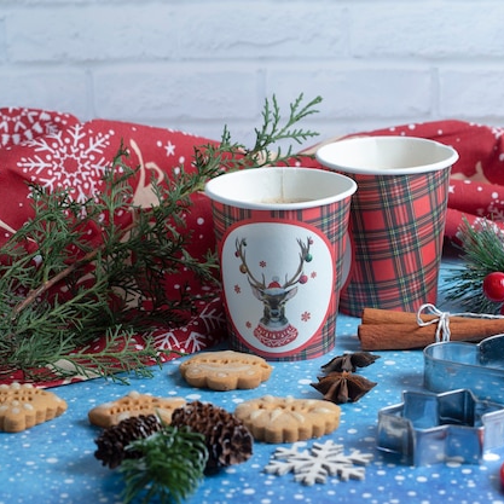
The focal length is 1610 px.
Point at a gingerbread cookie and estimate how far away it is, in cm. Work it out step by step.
Position in the image: (288, 418)
Edges: (235, 415), (339, 418)
Size in the image = sqrt((339 - 235)^2 + (418 - 415)^2) = 104 px
Real size ≈ 4.8 cm
Distance = focal length * real size / size in the image = 1610 * 4.8 / 104 = 74.3 cm
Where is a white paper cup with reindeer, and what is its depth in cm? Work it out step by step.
Position in the image: (282, 256)
Edges: (279, 167), (284, 358)
Size in the image = sqrt((284 - 279)^2 + (358 - 167)^2) = 191 px
Real size ≈ 9.8 cm
Distance = focal length * real size / size in the image = 1610 * 9.8 / 191 = 82.6 cm
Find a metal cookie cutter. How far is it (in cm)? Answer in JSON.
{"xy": [441, 427], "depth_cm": 71.5}
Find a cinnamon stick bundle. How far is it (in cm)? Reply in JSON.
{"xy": [424, 335], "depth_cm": 85.2}
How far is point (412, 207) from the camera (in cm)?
86.7
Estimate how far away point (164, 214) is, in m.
0.87
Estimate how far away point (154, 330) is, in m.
0.86
